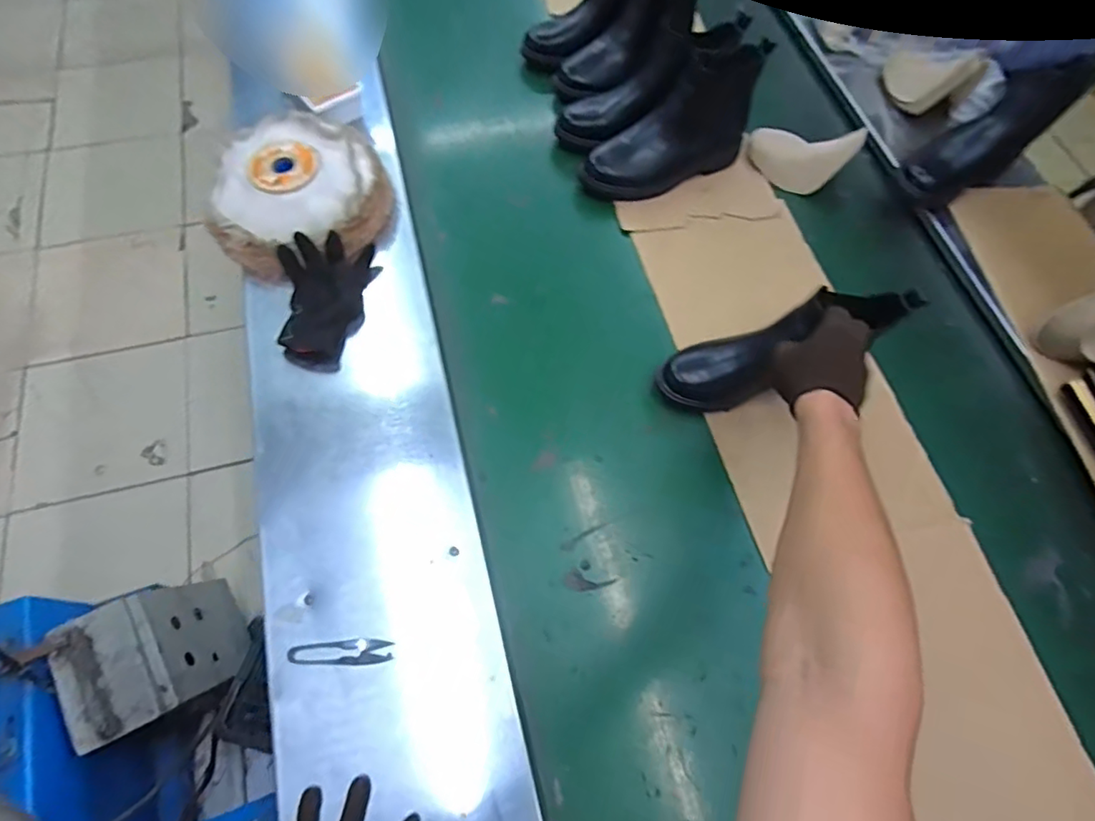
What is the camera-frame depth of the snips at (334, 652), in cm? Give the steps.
Opposite edges: (286, 653), (394, 653)
Physical size parallel to the image plane: about 10.9 cm
Apparent size = 394 - 286 = 108 px
Focal length: about 570 px
Depth = focal length * physical size / apparent size = 570 * 10.9 / 108 = 57.5 cm
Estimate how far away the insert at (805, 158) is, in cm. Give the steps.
Opposite edges: (744, 144), (864, 144)
Physical size parallel to the image plane: about 17.9 cm
Apparent size = 864 - 744 = 120 px
Depth = focal length * physical size / apparent size = 570 * 17.9 / 120 = 85.0 cm
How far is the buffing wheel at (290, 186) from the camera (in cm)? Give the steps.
Opposite edges: (208, 201), (396, 202)
Physical size parallel to the image plane: about 25.5 cm
Apparent size = sqrt((396 - 208)^2 + (202 - 201)^2) = 188 px
Depth = focal length * physical size / apparent size = 570 * 25.5 / 188 = 77.3 cm
